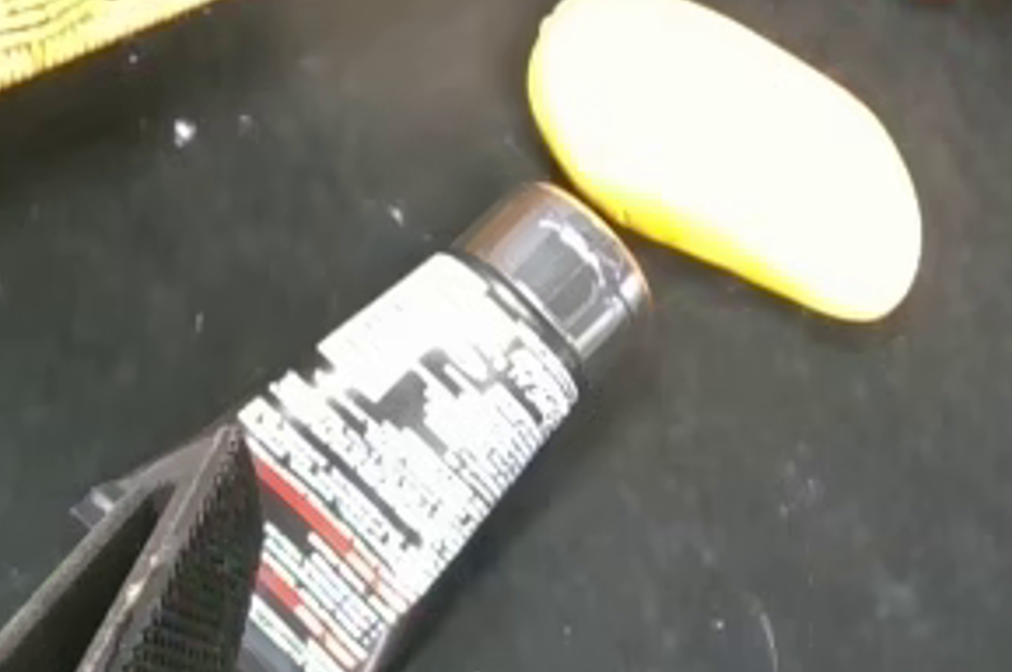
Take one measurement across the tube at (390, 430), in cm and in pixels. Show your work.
True size ≈ 5.3 cm
Opposite edges: (301, 367), (492, 504)
Size in the image = √((492 − 301)² + (504 − 367)²) = 235 px
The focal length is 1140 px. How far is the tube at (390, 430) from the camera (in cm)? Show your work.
Depth = focal length × true size / size in the image = 1140 × 5.3 / 235 = 25.7 cm
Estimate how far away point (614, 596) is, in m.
0.29
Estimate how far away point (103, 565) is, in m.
0.09
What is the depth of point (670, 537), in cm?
29.7
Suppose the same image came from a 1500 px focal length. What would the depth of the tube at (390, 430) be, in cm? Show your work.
Depth = focal length × true size / size in the image = 1500 × 5.3 / 235 = 33.8 cm
